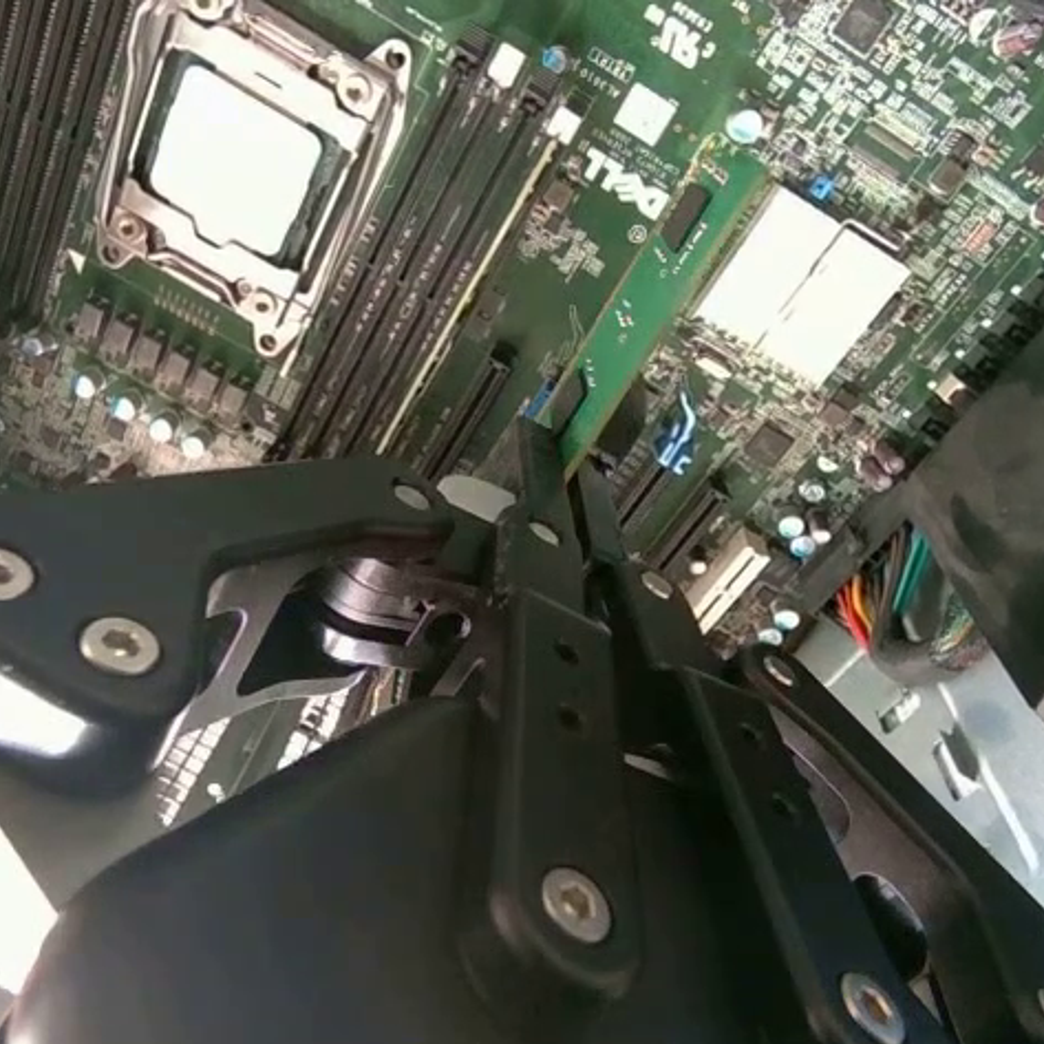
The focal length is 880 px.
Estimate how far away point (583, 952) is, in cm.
6.2
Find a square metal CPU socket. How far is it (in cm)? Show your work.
Pixel: (257, 133)
Edge pixels: (111, 140), (367, 207)
Span in the image = √((367 - 111)² + (207 - 140)²) = 265 px
True span ≈ 7.9 cm
Distance from the camera = focal length · true span / span in the image = 880 · 7.9 / 265 = 26.2 cm
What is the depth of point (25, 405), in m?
0.307
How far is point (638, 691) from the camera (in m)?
0.111
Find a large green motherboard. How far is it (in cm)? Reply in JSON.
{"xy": [890, 204], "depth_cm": 24.1}
